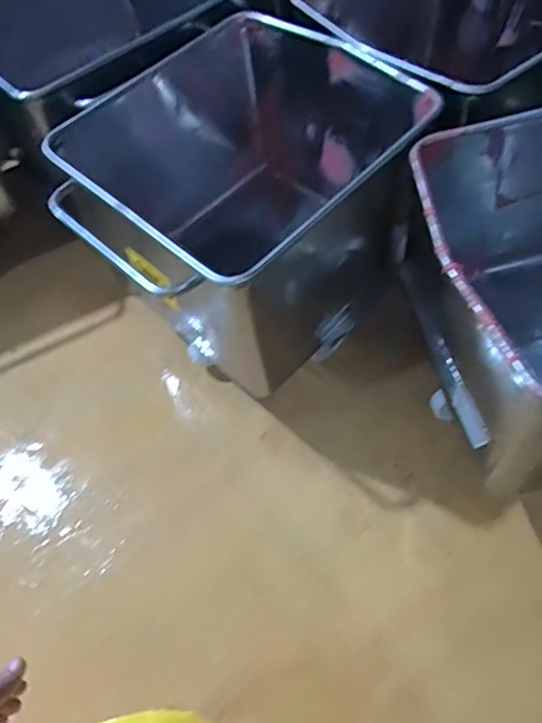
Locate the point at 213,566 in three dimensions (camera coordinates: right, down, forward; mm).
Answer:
(-150, 531, 1506)

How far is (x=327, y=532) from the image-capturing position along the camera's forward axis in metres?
1.513

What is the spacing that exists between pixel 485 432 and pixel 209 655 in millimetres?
838

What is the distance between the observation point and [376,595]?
1437 mm

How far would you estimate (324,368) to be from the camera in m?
1.648

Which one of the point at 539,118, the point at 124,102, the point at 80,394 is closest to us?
the point at 539,118

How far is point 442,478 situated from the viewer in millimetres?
1488

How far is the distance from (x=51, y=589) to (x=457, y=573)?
102.2 cm

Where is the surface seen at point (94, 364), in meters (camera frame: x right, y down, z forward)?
(-0.561, 0.009, 1.841)

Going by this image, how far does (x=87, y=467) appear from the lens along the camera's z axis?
1.661 m

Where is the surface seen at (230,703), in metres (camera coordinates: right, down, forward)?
(-0.095, 0.790, 1.344)

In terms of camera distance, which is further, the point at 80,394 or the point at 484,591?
the point at 80,394

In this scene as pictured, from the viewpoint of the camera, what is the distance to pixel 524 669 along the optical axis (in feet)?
4.336

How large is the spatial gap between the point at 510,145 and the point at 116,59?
997 millimetres

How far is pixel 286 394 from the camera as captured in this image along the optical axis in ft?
5.447

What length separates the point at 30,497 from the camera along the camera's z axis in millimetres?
1599

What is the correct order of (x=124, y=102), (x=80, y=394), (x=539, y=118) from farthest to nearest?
(x=80, y=394) > (x=124, y=102) > (x=539, y=118)

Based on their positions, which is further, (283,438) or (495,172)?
(283,438)

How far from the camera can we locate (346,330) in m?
1.513

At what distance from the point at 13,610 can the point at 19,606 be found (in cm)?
2.1

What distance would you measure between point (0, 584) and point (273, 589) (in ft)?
2.373

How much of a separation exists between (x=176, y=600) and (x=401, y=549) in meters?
0.580
